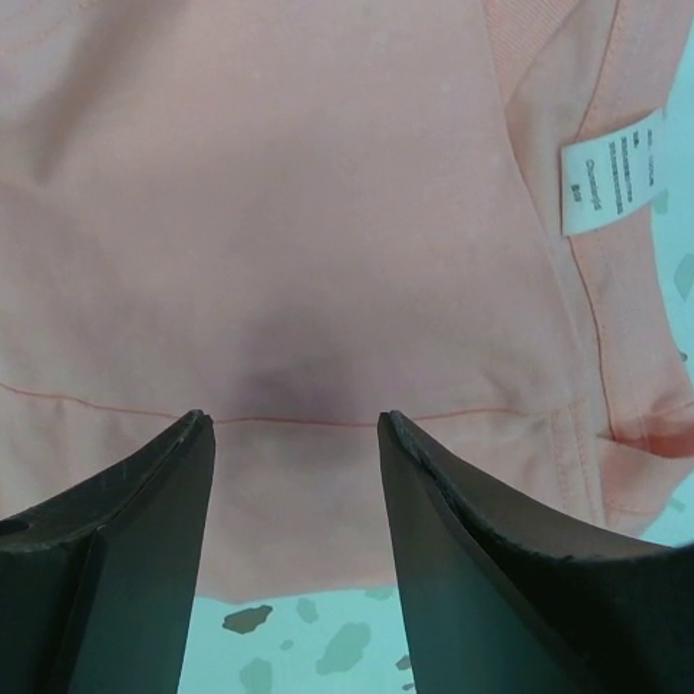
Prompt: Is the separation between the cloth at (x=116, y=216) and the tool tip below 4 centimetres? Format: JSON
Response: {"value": false}

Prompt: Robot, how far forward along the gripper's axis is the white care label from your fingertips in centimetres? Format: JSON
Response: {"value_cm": 6.4}

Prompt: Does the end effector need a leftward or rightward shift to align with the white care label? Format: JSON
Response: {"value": "right"}

